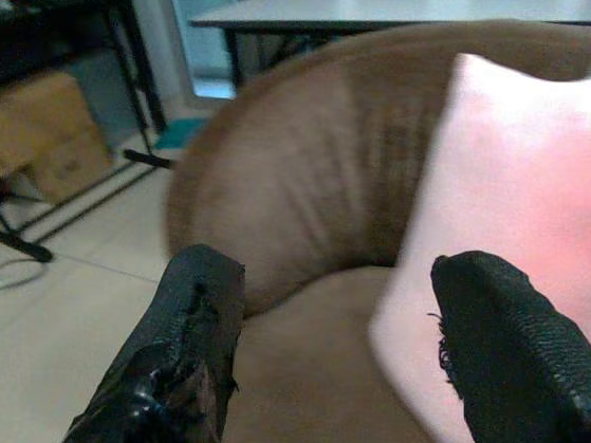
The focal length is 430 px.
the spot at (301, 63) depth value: 66.3 centimeters
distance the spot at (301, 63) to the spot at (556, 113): 41.0 centimeters
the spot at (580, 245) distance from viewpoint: 30.6 centimeters
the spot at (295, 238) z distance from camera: 65.2 centimeters
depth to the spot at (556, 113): 34.1 centimeters
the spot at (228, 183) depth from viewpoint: 58.4 centimeters
